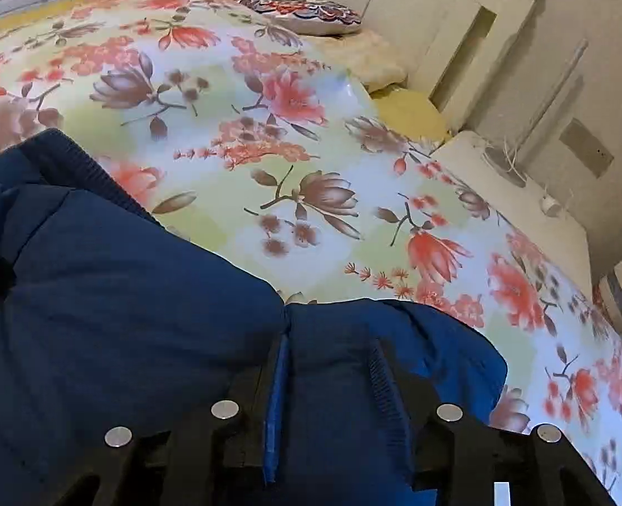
1. Estimate how far the surface at (404, 346) lies from the surface at (169, 189) in the physical scene.
Options: 0.100 meters | 0.183 meters | 0.333 meters
0.183 meters
2. Tell me: the surface at (597, 252) or the surface at (333, 237), which is nearer the camera?
Options: the surface at (597, 252) | the surface at (333, 237)
the surface at (333, 237)
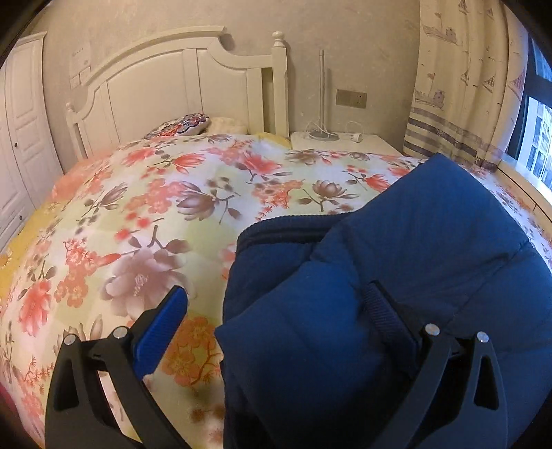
3. Estimate how far the surface at (297, 60) lies from the surface at (320, 94) in the physical scene.
Options: 0.054 meters | 0.221 meters | 0.086 meters | 0.138 meters
0.221 meters
4. Tell me: the surface at (297, 60) or the surface at (344, 287), which is nearer the camera?
Options: the surface at (344, 287) | the surface at (297, 60)
the surface at (344, 287)
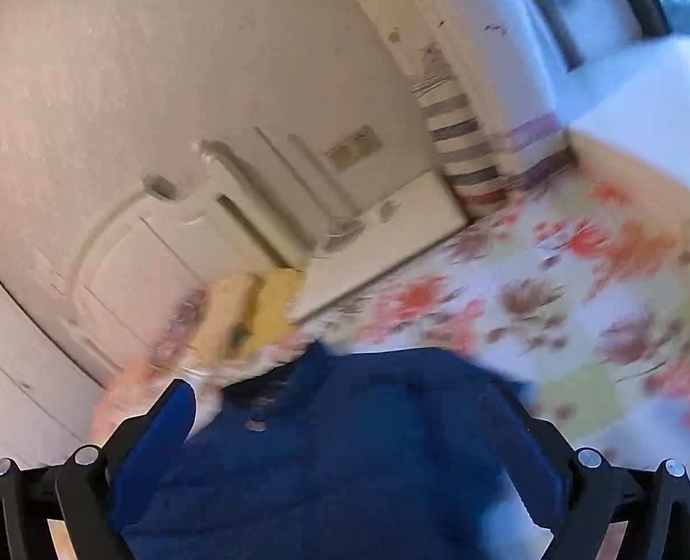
5. Estimate how far the surface at (629, 357) lies from the surface at (272, 85) in the physical scene.
Options: 1.140 meters | 0.253 meters | 0.537 meters
1.140 meters
6. Tell me: the surface at (50, 354) or the surface at (453, 179), which is nearer the camera?
Options: the surface at (453, 179) | the surface at (50, 354)
the surface at (453, 179)
